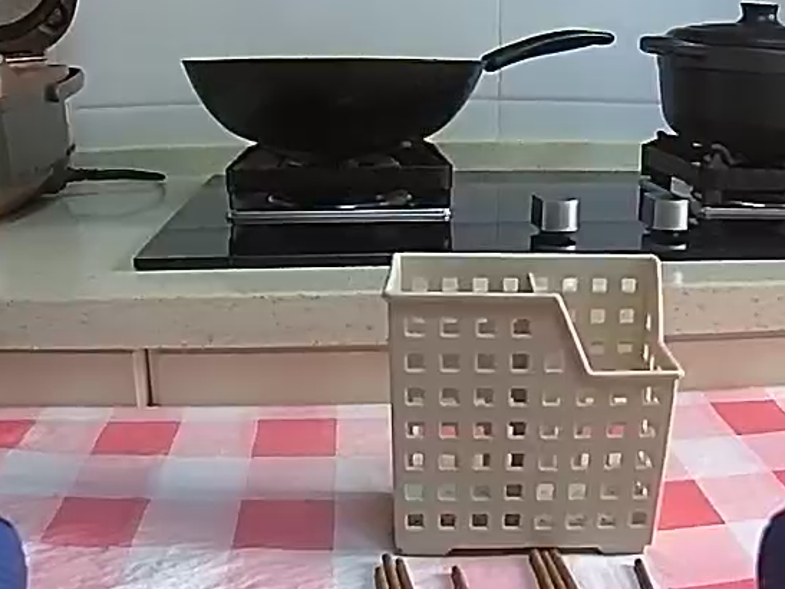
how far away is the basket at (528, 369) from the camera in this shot about 43.0 cm
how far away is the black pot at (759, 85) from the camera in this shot about 83.3 cm
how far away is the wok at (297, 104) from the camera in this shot about 80.9 cm
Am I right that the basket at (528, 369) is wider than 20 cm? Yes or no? no
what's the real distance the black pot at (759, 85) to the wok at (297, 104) about 46.1 cm
